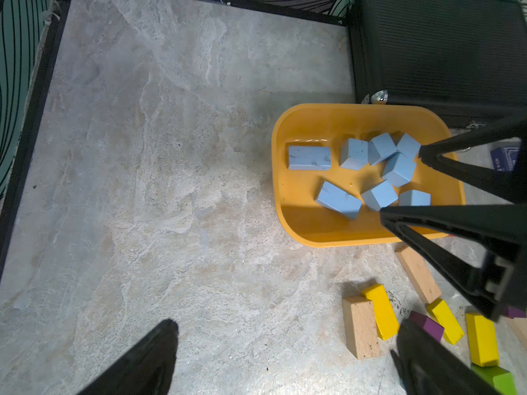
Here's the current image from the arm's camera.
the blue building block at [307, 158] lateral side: right
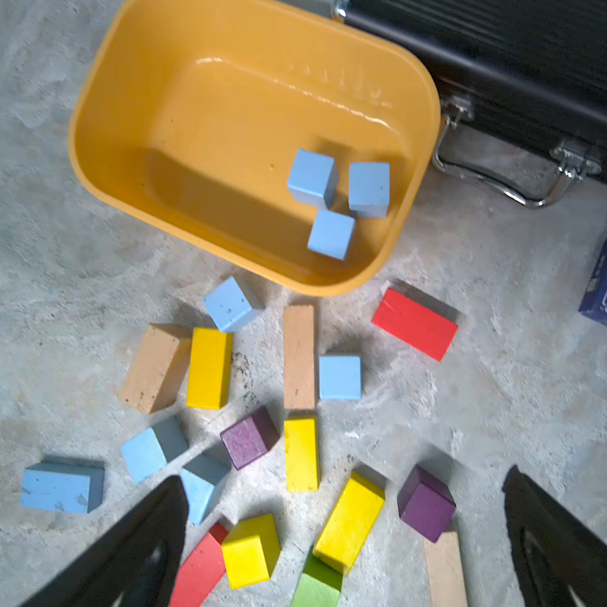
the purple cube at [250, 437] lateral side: left
